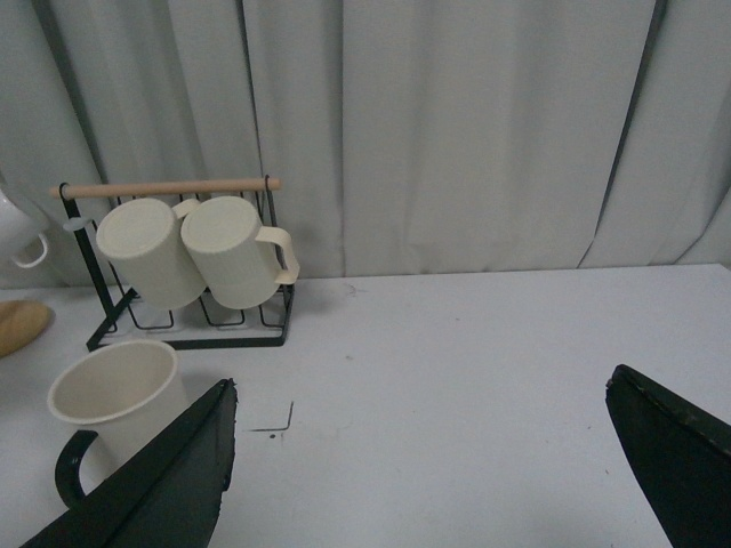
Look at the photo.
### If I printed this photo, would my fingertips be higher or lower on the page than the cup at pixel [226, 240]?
Lower.

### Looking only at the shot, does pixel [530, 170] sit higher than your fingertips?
Yes.

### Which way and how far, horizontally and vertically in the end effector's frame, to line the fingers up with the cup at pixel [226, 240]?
Left by 14.0 centimeters / down by 11.2 centimeters.

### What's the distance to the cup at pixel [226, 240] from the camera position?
42.6 centimeters.

